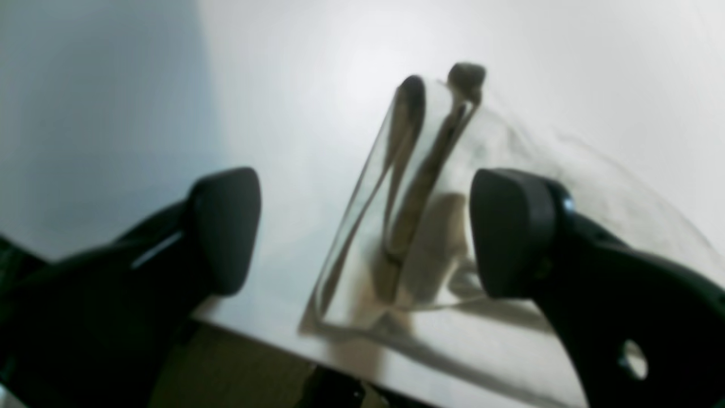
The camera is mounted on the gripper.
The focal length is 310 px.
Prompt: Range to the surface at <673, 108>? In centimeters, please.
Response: 23.1 centimeters

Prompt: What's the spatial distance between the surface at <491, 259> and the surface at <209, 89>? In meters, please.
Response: 0.121 meters

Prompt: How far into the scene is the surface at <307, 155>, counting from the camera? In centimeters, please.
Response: 13.4 centimeters

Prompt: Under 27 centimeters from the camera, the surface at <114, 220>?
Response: yes

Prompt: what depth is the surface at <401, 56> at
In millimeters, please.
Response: 152 millimeters

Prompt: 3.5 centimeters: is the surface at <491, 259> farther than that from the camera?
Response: yes

